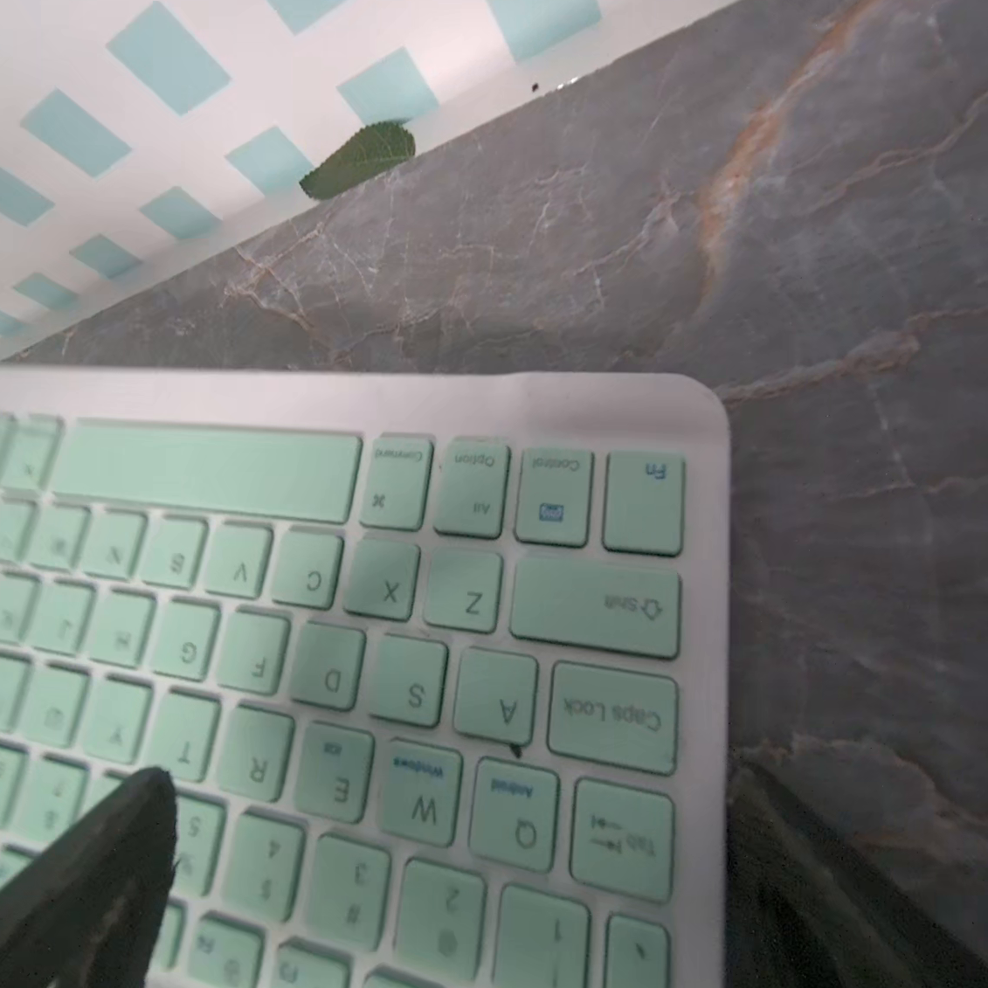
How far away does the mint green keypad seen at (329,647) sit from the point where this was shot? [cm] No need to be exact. ~12 cm
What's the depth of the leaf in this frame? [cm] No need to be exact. ~22 cm
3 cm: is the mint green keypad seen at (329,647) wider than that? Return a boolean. false
